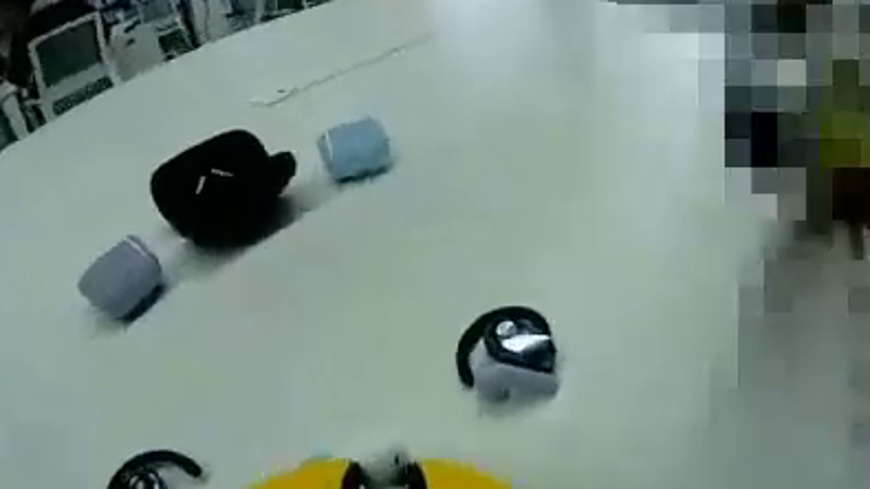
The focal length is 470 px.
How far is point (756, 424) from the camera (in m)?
0.13
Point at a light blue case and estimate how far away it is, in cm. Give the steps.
Location: (355, 148)
Edge pixels: (323, 158), (391, 141)
Apparent span = √((391 − 323)² + (158 − 141)²) = 70 px
Actual span ≈ 5.1 cm
Depth = focal length × actual span / apparent span = 470 × 5.1 / 70 = 34.2 cm
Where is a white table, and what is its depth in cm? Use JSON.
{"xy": [591, 168], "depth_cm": 29.8}
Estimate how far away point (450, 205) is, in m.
0.29
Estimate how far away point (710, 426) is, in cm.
14.2
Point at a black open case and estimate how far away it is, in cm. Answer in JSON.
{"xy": [219, 186], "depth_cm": 27.9}
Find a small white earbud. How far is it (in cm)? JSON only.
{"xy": [384, 472], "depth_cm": 10.7}
